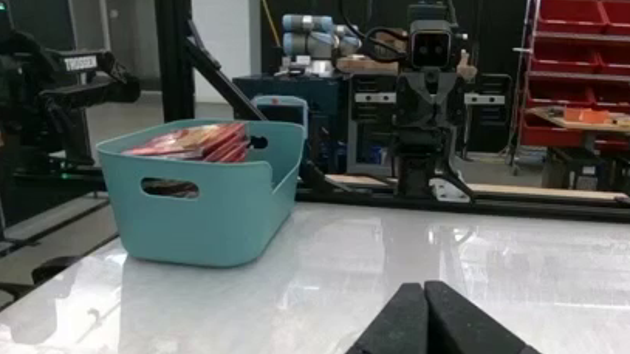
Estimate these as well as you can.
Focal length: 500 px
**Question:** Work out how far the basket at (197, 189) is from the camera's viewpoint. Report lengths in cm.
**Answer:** Around 50.7 cm.

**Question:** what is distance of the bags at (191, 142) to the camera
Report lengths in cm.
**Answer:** Around 58.0 cm.

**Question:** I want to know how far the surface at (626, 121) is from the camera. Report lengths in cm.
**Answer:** Around 272.3 cm.

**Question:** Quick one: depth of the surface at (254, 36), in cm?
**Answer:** Around 464.5 cm.

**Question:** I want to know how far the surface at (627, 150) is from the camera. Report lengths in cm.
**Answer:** Around 272.1 cm.

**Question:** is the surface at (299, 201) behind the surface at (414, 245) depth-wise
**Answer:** Yes.

